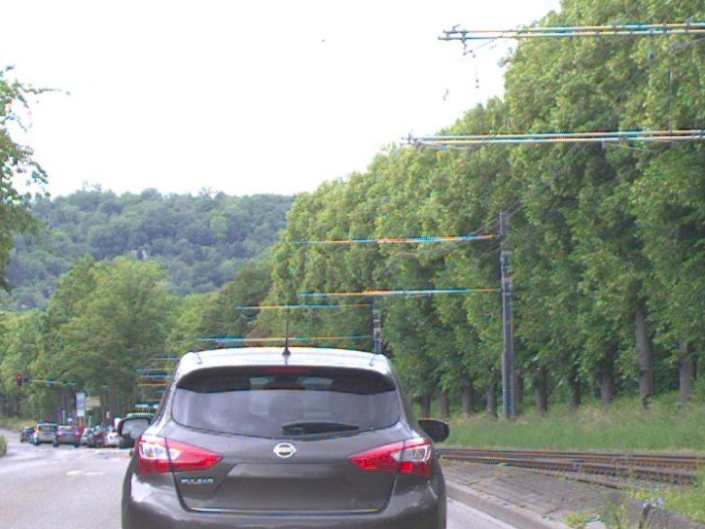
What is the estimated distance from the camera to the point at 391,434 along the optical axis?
17.2 metres

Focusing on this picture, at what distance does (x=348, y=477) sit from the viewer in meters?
17.0

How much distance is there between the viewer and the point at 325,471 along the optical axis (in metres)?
17.0

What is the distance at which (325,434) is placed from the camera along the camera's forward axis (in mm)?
17194
